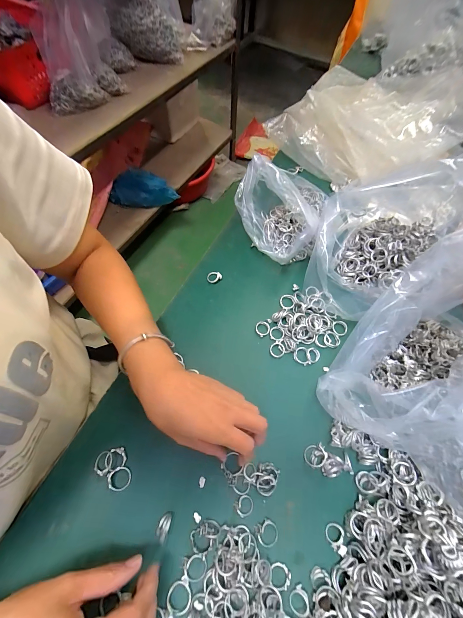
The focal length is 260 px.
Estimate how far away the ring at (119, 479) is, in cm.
27.0
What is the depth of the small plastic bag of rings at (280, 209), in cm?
40.8
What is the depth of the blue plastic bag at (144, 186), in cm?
112.3
